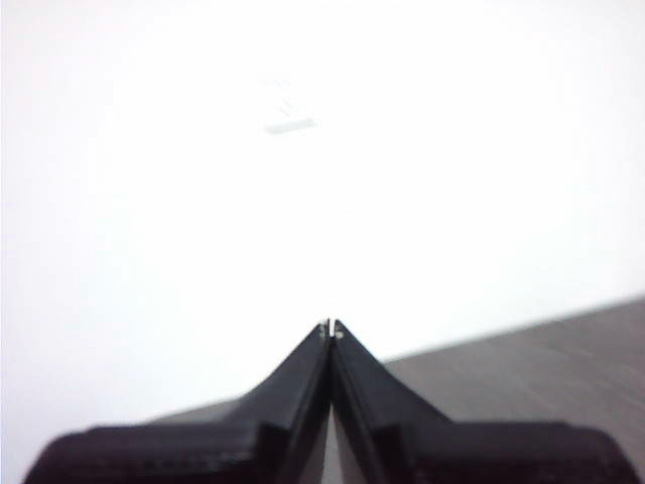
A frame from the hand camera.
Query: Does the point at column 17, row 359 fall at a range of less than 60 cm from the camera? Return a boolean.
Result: False
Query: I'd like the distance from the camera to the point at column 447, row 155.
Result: Approximately 82.1 cm.
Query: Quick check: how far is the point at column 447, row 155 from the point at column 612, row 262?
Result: Approximately 42.3 cm.
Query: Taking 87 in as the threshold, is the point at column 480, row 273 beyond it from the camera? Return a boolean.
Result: False
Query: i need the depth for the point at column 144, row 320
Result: Approximately 80.4 cm.
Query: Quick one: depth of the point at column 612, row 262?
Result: Approximately 93.0 cm.
